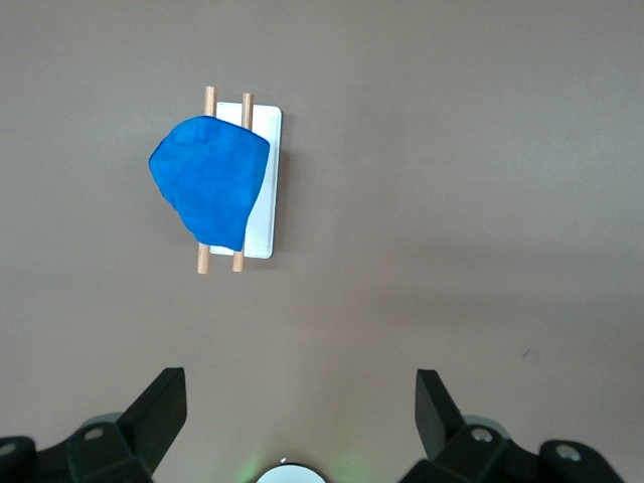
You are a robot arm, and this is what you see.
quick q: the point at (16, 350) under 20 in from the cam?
no

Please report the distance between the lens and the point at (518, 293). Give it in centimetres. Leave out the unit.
64.5

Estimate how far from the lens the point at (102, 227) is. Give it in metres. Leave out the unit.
0.651

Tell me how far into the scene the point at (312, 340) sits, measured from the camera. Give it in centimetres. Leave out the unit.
67.1

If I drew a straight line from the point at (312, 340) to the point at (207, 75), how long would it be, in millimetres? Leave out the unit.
463

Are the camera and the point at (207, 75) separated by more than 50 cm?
yes

